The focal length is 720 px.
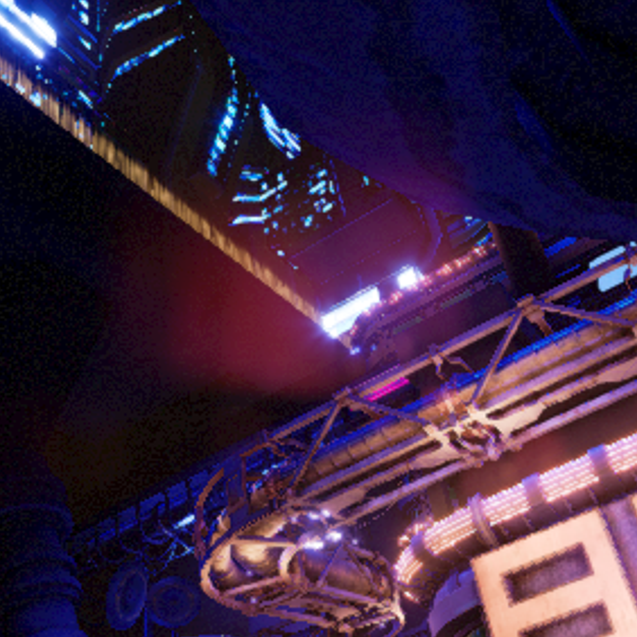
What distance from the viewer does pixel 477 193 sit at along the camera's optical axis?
1265 millimetres

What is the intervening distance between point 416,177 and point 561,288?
1538 centimetres

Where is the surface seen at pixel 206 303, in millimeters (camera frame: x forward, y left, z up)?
(82446, 11145, 1036)

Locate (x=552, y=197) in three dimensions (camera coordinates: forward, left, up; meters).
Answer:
(1.33, -0.44, 0.22)

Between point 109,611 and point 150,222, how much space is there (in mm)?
40169

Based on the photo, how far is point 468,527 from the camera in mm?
17835

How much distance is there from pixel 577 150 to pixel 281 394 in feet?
245

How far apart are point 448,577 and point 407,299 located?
47582 millimetres

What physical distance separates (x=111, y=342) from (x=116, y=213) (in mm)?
13987

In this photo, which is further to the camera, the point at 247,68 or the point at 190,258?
the point at 190,258

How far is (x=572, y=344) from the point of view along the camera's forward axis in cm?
1496

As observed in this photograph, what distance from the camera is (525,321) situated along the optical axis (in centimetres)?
2450

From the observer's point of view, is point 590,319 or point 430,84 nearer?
point 430,84

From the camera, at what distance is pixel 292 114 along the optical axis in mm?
1273

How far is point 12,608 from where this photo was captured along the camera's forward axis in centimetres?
5493

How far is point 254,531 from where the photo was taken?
1981cm

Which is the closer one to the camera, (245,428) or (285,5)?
(285,5)

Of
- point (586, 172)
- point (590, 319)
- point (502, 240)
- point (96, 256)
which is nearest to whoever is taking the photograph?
point (586, 172)

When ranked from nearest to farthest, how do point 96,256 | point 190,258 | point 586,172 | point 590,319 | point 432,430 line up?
1. point 586,172
2. point 590,319
3. point 432,430
4. point 96,256
5. point 190,258

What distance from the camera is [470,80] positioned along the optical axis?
3.27ft

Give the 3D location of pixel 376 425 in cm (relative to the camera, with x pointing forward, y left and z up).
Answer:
(1696, -143, -257)

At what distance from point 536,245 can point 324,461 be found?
39.8 metres

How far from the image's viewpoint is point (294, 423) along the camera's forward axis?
18.5 meters
